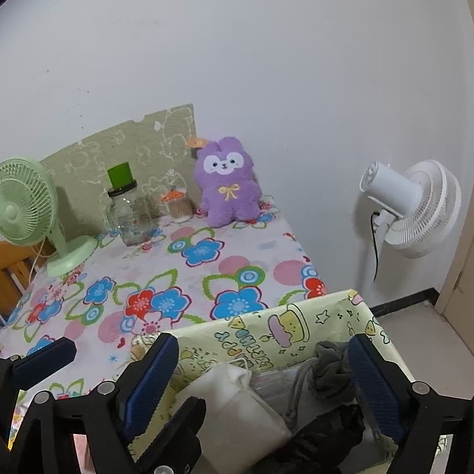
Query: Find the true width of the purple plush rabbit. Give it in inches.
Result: 5 inches
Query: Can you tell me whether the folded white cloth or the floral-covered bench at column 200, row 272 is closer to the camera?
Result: the folded white cloth
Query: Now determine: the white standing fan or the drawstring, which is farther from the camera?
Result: the white standing fan
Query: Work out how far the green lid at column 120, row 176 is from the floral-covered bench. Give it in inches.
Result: 11 inches
